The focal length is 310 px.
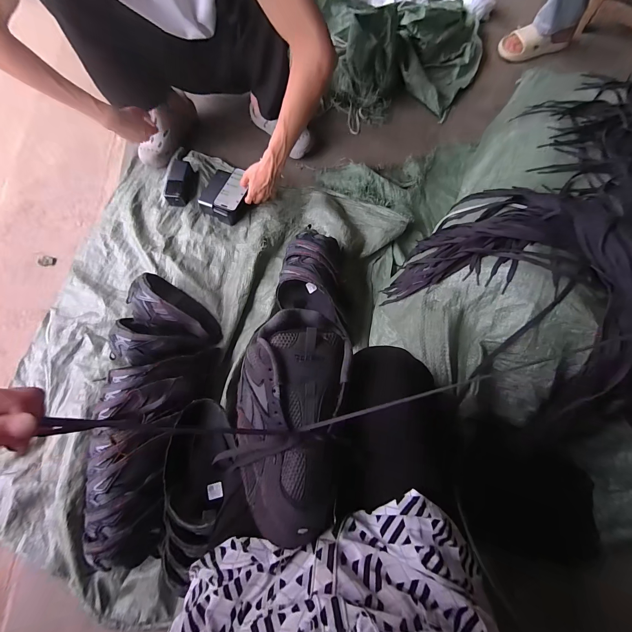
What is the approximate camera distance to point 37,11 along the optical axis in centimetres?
63.5

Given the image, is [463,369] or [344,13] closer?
[463,369]

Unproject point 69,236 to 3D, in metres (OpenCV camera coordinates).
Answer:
(-0.737, -0.237, 0.938)

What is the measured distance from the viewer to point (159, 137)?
0.963 metres

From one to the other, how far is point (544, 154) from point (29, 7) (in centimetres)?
106.8

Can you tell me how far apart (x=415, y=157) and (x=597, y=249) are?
25.98 inches

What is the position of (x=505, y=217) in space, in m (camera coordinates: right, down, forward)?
(0.320, -0.167, 0.532)

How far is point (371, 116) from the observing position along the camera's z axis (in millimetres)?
1068

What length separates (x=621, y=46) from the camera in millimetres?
1245

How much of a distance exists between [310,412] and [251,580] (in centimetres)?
18.2

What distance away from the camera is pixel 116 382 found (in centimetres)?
66.0

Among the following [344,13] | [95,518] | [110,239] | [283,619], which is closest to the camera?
[283,619]

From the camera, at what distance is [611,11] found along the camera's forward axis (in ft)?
4.257

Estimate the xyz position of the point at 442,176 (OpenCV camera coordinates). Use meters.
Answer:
(0.404, -0.446, 1.000)

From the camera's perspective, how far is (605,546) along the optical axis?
0.656m

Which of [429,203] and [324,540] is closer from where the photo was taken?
[324,540]

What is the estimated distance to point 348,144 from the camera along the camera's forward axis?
1092 millimetres

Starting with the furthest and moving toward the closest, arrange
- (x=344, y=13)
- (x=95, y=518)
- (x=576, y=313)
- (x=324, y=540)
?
(x=344, y=13), (x=95, y=518), (x=576, y=313), (x=324, y=540)

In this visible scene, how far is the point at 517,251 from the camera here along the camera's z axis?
1.646ft

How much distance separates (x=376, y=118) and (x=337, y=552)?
1192 millimetres

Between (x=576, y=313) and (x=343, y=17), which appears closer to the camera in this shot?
(x=576, y=313)

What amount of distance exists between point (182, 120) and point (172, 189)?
27.1cm

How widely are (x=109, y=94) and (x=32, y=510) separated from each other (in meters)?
1.008
